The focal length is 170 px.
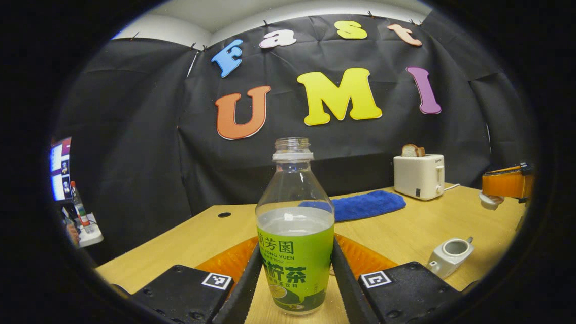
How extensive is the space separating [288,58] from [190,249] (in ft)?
2.903

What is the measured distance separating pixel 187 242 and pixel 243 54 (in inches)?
39.14

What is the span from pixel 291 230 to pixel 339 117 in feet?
1.861

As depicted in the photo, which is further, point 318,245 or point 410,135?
point 410,135

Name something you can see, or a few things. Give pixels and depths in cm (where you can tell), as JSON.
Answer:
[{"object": "uncapped water bottle", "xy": [295, 248]}, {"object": "table", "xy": [412, 233], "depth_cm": 22.6}, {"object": "lidless teapot", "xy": [449, 255]}]

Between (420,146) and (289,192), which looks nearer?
(289,192)

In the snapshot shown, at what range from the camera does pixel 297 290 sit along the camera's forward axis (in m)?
0.083

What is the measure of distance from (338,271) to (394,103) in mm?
687

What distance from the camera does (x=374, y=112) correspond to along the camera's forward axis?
21.08 inches

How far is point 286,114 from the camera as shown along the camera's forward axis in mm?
608

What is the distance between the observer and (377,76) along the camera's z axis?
20.77 inches

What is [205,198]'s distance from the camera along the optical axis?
26.82 inches

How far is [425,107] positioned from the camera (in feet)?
1.531

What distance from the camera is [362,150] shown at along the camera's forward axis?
54.8cm

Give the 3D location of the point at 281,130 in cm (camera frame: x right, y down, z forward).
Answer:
(-2.6, -13.9, 60.7)

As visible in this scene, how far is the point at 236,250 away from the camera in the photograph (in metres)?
0.103

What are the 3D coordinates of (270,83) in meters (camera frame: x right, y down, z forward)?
(-0.083, -0.402, 0.639)

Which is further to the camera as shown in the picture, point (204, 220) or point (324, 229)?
point (204, 220)
